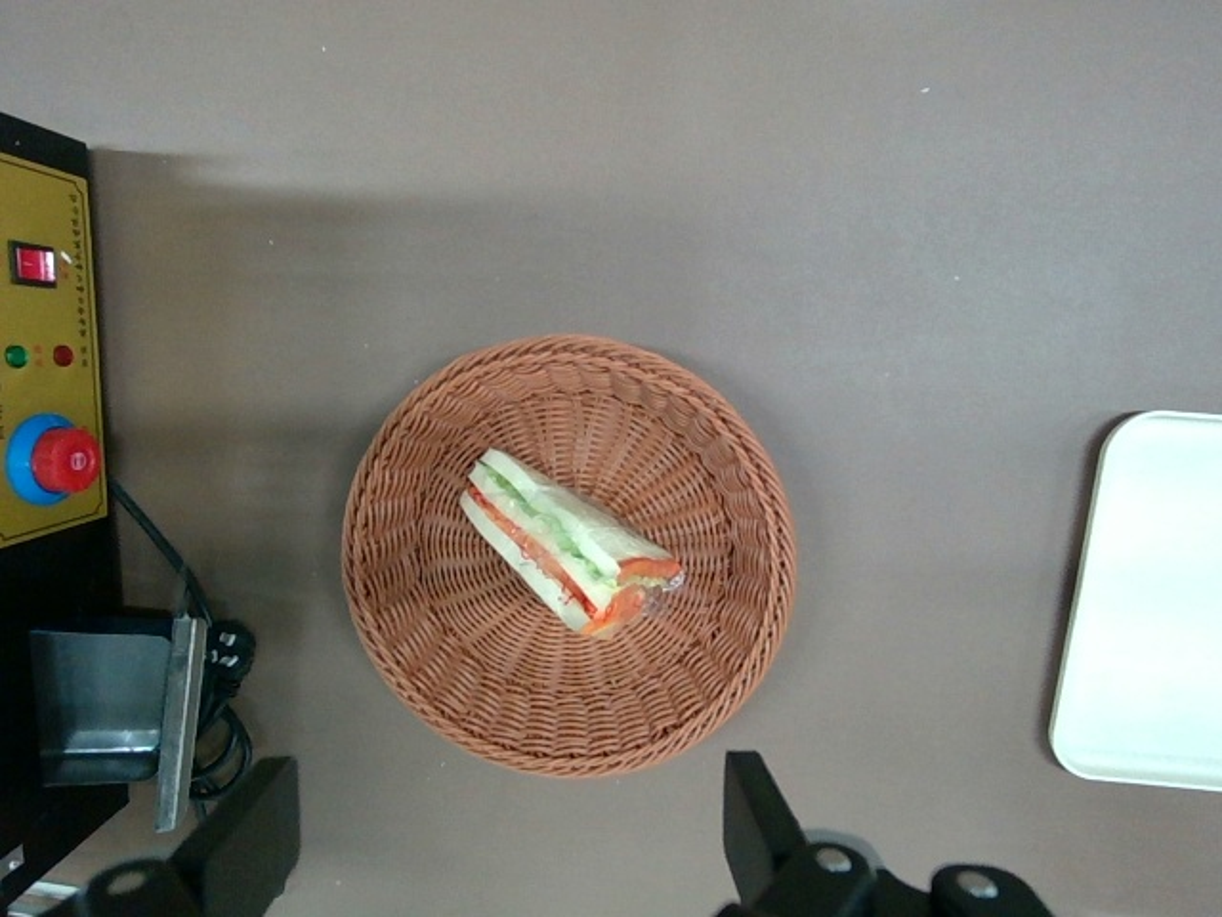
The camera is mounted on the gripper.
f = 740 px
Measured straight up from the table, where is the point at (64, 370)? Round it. About 0.05 m.
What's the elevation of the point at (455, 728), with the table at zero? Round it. About 0.06 m.
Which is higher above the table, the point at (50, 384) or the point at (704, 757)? The point at (50, 384).
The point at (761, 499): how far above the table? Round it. About 0.06 m.
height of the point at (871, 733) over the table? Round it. About 0.00 m.
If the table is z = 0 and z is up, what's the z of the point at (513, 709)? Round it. About 0.03 m.
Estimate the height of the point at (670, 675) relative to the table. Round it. About 0.02 m.
